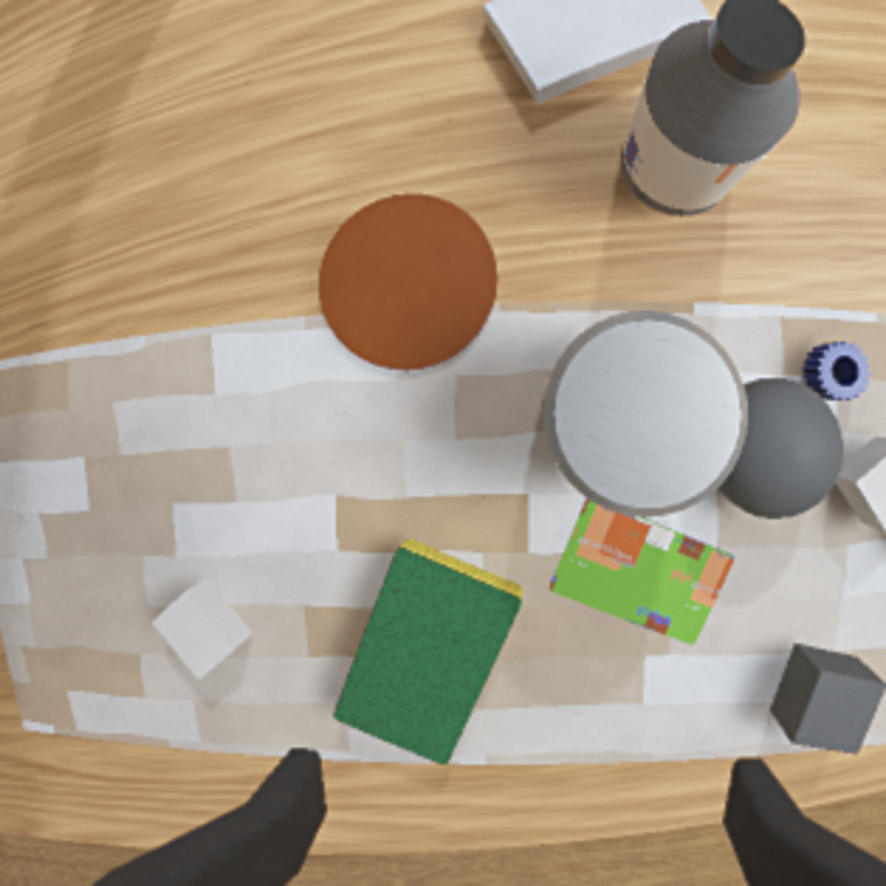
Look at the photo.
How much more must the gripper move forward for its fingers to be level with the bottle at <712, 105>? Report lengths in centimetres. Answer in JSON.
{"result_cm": 14.3}
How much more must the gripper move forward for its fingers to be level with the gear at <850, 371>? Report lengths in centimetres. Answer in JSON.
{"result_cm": 24.8}
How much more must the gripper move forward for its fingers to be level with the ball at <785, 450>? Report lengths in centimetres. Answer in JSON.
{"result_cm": 19.4}
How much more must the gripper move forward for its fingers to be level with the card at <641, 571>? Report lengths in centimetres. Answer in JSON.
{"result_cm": 25.8}
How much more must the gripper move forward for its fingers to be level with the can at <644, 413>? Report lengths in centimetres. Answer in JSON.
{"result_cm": 15.1}
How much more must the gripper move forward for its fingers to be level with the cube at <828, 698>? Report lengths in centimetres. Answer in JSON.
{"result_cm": 21.4}
